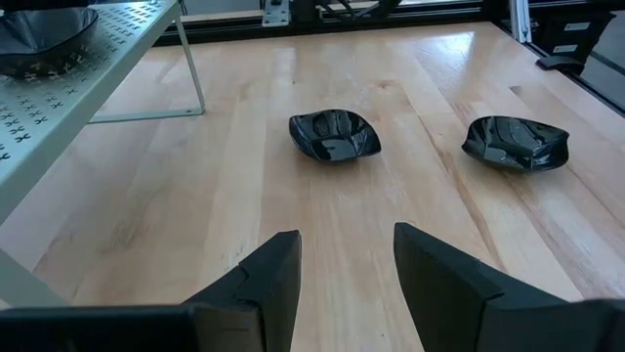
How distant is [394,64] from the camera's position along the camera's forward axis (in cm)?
49.6

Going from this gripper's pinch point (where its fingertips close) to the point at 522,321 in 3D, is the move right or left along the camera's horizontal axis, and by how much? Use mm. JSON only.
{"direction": "right", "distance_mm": 22}

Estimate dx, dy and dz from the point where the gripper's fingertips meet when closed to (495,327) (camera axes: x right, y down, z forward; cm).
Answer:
(2.1, 0.6, -5.5)

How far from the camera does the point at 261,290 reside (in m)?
0.063

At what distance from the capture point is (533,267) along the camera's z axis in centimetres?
23.8

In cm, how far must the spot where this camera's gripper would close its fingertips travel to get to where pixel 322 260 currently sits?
14.9

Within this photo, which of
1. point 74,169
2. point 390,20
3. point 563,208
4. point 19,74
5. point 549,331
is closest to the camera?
point 549,331

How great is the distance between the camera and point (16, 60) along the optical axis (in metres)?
0.196

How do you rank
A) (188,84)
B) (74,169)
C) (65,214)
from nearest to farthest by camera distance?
1. (65,214)
2. (74,169)
3. (188,84)

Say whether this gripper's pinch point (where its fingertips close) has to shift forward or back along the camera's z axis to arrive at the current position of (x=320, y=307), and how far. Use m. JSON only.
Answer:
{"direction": "forward", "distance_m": 0.116}

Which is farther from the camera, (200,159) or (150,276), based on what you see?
(200,159)

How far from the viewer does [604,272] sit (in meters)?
0.232

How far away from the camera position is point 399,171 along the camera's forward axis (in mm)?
321

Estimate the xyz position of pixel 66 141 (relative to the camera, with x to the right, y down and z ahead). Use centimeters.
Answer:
(-13.5, -2.1, 17.0)

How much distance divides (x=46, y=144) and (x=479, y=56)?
1.816 feet

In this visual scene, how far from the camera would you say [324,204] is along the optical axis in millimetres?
295

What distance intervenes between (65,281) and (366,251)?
243 millimetres

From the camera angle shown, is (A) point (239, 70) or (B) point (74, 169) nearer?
(B) point (74, 169)

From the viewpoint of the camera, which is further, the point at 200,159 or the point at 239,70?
the point at 239,70

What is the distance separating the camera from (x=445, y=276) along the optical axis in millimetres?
71

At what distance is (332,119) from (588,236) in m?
0.253

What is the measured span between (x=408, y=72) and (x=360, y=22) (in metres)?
0.193

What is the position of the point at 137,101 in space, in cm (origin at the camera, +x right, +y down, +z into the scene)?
(-25.7, -11.3, 45.3)

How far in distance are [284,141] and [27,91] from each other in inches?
8.81

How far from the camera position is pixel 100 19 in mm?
291

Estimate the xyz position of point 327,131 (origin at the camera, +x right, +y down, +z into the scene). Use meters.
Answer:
(0.014, -0.053, 0.346)

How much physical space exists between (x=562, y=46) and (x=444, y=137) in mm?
511
